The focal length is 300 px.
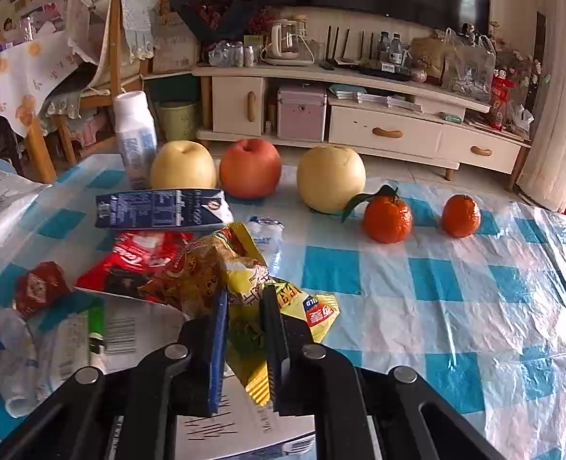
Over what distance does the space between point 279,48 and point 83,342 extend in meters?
1.32

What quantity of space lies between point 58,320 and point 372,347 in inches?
10.77

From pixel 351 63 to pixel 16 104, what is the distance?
1597mm

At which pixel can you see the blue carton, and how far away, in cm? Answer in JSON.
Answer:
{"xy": [161, 207], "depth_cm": 25.7}

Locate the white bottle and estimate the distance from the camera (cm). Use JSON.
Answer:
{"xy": [136, 133], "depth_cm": 29.8}

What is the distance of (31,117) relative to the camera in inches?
34.51

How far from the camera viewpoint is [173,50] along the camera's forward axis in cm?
123.3

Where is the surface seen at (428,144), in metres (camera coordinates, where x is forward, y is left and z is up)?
(1.265, -0.716, 0.399)

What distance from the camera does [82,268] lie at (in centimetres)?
25.2

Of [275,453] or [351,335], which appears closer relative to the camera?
[275,453]

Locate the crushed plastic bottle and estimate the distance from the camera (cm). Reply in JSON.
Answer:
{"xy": [15, 359], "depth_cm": 14.0}

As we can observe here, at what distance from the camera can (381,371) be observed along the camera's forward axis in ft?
0.65

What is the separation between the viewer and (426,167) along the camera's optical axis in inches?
56.60

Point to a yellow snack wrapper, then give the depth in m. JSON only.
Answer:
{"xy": [250, 306], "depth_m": 0.117}

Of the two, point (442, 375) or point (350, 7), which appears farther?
point (350, 7)

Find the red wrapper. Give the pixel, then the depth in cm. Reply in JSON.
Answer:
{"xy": [140, 258], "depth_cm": 22.7}

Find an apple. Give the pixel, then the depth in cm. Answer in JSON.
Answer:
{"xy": [250, 167], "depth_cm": 32.6}

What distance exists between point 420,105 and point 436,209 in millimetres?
1093

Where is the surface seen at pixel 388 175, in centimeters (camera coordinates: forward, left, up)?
(134.5, -51.7, 25.8)

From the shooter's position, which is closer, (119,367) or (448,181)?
(119,367)

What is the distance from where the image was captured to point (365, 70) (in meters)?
1.20

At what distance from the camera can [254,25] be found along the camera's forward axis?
1.20 meters

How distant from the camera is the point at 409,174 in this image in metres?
1.37
